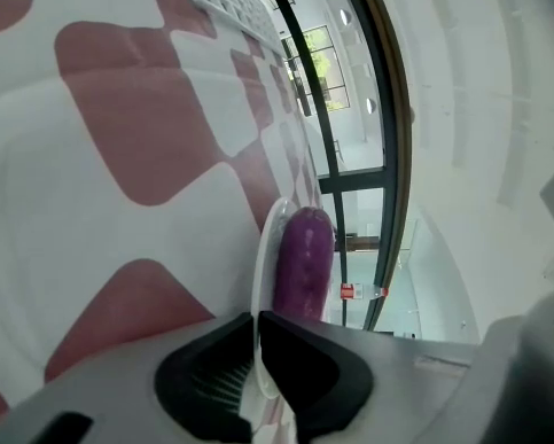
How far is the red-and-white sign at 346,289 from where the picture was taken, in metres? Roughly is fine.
Close to 0.68 m.
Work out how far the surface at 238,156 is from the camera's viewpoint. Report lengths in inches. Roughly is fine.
The depth is 5 in.
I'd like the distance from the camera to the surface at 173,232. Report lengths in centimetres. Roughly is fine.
Roughly 6 cm from the viewpoint.
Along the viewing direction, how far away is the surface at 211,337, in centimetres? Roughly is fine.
Roughly 7 cm.
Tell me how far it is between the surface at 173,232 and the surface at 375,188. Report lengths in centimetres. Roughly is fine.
Looks like 65 cm.
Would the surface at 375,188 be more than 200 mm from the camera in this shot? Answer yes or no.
yes
